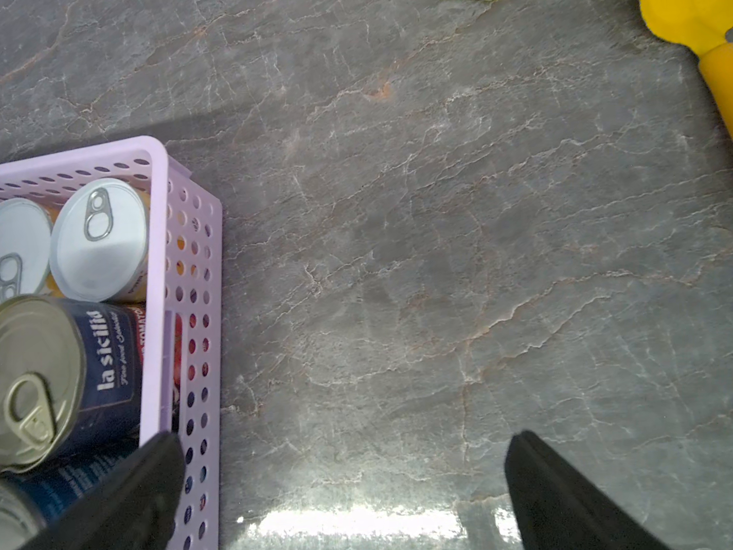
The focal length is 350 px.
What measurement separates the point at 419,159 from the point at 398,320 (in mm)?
107

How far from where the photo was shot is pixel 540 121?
0.784 feet

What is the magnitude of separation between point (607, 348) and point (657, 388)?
30 mm

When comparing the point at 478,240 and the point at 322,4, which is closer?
the point at 478,240

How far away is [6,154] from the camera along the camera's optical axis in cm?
30.4

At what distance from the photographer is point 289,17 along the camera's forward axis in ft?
0.911

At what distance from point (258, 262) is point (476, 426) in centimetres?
17.8

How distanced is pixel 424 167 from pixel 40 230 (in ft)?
0.856

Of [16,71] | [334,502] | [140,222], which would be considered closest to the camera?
[140,222]

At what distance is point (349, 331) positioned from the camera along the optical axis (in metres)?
0.239

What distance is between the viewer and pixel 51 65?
310 millimetres

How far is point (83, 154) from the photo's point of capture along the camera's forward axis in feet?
0.624

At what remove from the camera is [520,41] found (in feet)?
0.813

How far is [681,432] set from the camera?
0.208 meters

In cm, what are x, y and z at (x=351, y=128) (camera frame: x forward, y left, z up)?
(25.7, 1.2, 10.3)

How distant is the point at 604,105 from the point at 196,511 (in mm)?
351

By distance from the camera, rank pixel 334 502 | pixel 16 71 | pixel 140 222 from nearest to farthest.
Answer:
pixel 140 222, pixel 334 502, pixel 16 71

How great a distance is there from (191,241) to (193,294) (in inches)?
1.27

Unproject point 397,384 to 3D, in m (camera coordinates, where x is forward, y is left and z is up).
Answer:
(0.230, -0.019, -0.065)

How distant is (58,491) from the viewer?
0.144 m

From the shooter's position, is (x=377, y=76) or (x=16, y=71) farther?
(x=16, y=71)

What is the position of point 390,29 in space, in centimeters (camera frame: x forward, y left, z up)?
(26.3, -1.7, 17.8)

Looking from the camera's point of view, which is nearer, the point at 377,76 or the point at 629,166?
the point at 629,166
